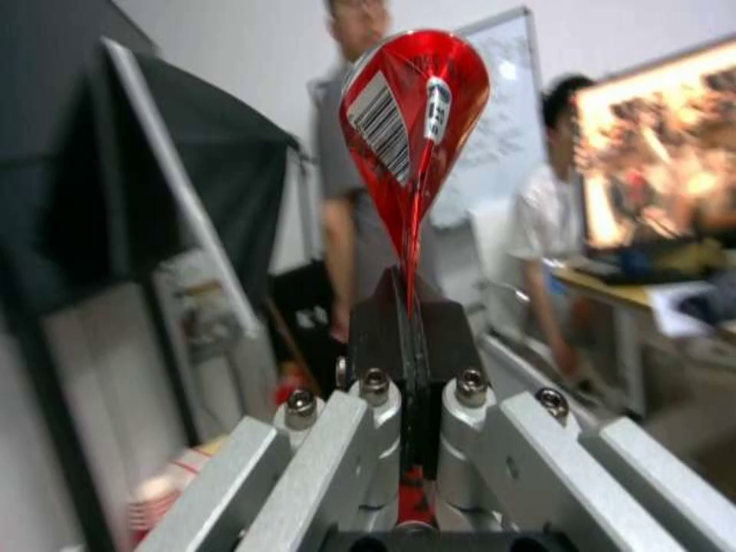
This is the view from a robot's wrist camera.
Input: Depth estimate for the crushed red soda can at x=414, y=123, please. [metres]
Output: 0.124m, roughly.
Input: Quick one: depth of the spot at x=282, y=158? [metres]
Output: About 1.296m.
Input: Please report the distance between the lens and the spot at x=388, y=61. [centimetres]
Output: It's roughly 12.5cm from the lens.
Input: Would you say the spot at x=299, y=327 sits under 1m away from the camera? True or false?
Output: False.
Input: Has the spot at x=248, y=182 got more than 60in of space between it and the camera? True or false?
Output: False.
